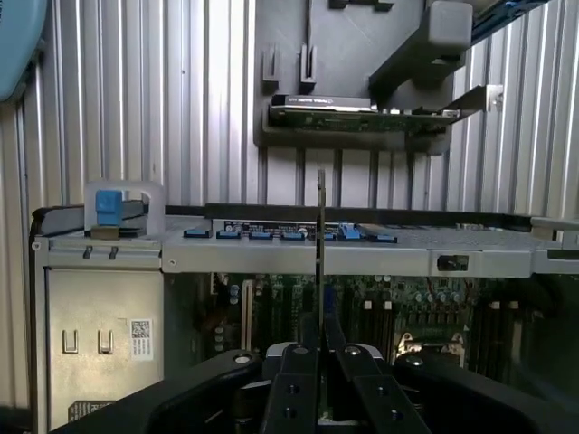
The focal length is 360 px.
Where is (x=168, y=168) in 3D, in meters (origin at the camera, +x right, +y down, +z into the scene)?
(-0.122, -0.053, 0.361)

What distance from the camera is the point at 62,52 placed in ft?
1.133

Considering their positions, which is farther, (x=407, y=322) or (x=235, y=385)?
(x=407, y=322)

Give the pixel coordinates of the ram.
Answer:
[321,235]

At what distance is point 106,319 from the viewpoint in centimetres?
20.6

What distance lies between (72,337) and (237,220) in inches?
7.19

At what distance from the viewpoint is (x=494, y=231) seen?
33.2 cm

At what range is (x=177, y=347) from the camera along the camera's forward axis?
0.249 m

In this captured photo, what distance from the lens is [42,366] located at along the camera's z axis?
0.205 meters

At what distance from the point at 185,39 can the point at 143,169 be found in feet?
0.449

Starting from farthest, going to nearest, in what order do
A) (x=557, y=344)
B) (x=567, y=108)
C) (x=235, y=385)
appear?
(x=567, y=108) > (x=557, y=344) > (x=235, y=385)

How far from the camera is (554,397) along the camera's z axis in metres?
0.332

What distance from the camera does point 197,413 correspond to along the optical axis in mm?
88

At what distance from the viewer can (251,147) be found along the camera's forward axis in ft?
1.203

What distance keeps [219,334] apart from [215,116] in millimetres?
222

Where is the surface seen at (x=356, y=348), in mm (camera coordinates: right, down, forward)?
(22, 40, 113)

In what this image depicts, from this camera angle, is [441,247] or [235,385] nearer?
[235,385]

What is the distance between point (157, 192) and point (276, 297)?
0.177m
